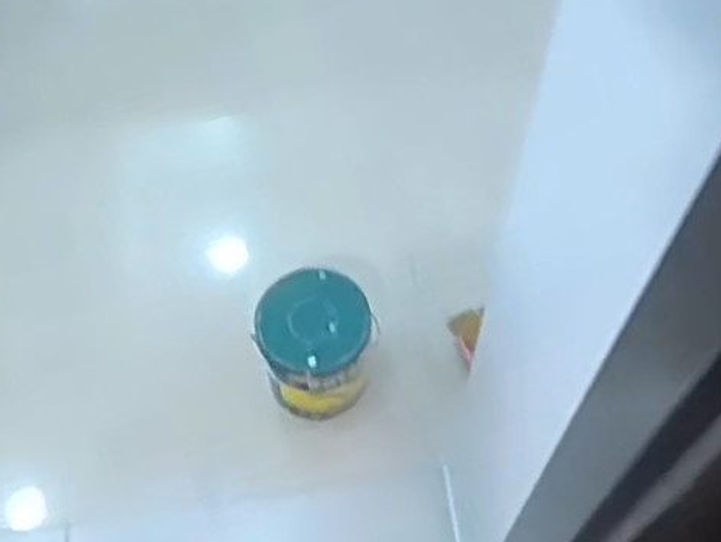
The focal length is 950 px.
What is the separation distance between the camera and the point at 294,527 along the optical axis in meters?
1.443

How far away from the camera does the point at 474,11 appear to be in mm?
2359

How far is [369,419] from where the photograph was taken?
1.513 meters

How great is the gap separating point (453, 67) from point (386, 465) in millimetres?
1331

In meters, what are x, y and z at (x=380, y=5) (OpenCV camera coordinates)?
(0.052, -0.682, 2.431)

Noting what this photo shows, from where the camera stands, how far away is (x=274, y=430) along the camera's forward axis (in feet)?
5.018

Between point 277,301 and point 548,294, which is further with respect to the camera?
point 277,301

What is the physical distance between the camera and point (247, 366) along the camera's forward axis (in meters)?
1.604

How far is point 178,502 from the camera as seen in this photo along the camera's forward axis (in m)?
1.469

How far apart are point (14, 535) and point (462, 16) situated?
1.598 meters

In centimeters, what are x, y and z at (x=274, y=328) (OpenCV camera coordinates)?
(-12.5, 8.3, 138.5)

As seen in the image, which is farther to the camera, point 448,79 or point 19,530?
point 448,79

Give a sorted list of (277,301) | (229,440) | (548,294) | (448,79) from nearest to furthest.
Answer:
(548,294)
(277,301)
(229,440)
(448,79)

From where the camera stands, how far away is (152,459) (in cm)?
152.0

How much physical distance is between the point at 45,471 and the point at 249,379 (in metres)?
0.345

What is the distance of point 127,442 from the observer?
1.539 metres

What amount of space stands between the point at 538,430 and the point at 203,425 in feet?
2.511

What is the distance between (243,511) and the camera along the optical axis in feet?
4.773

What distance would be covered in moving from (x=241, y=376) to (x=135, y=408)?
0.588ft

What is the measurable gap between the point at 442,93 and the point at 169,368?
1.285m

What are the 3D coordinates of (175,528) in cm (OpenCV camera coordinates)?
(-27.8, 38.8, 144.3)

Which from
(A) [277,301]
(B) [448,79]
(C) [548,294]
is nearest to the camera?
(C) [548,294]

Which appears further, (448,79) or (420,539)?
(448,79)
